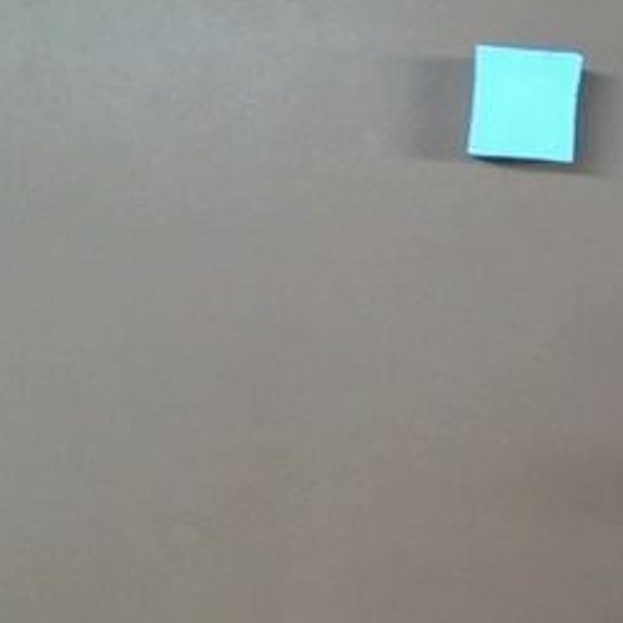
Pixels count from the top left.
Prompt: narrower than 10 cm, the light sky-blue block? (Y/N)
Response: Y.

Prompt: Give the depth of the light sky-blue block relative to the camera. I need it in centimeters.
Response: 54.2 cm.

